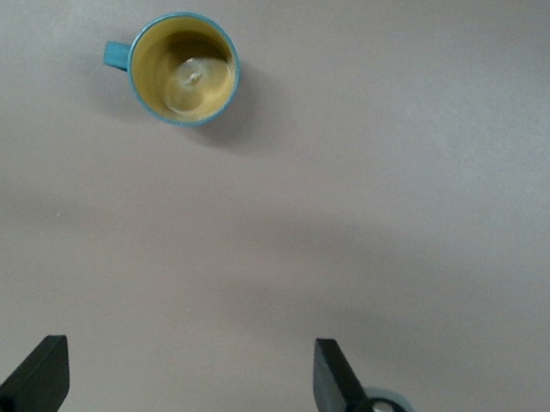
fingertip-to-cup lateral offset ... Left 2.7 cm.
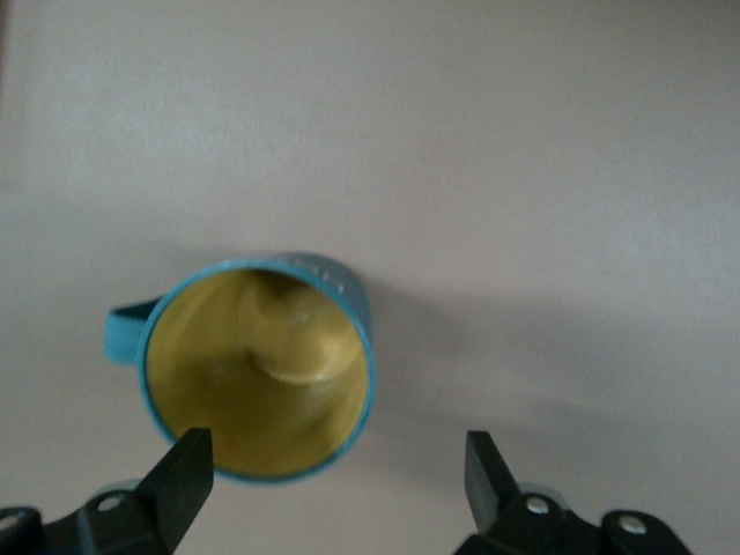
fingertip-to-cup lateral offset ... Left 5.6 cm.
